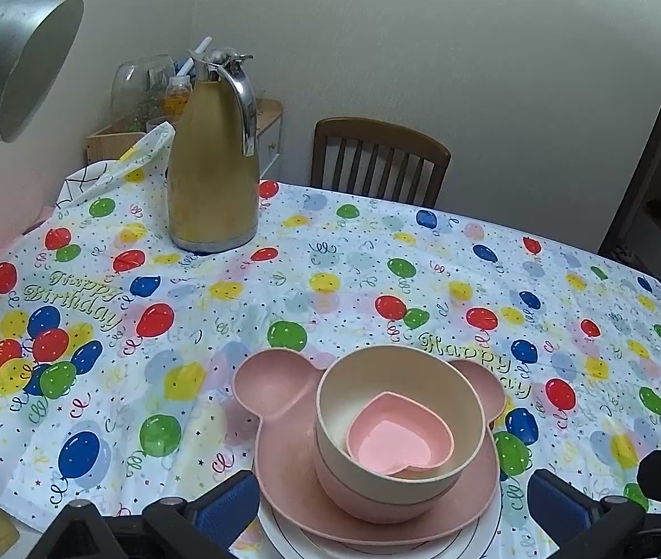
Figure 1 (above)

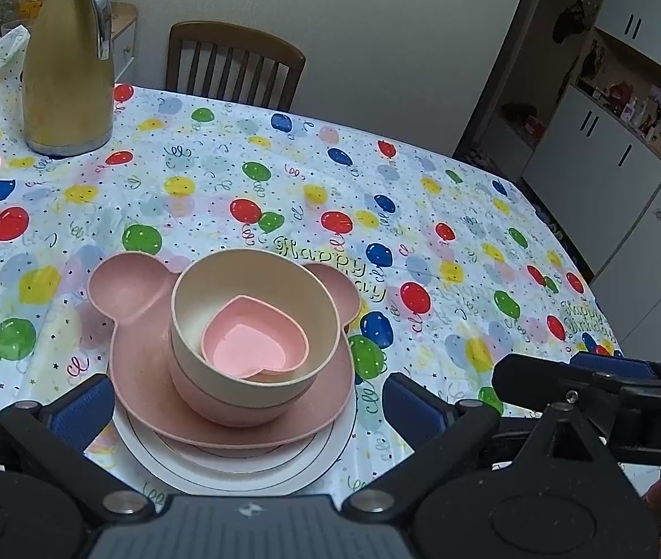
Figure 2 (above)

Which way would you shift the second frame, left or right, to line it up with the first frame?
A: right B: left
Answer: A
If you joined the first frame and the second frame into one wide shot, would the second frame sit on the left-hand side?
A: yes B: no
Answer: B
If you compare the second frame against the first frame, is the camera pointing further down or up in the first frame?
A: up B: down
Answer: A
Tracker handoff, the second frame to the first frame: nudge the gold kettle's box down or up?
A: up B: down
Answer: B
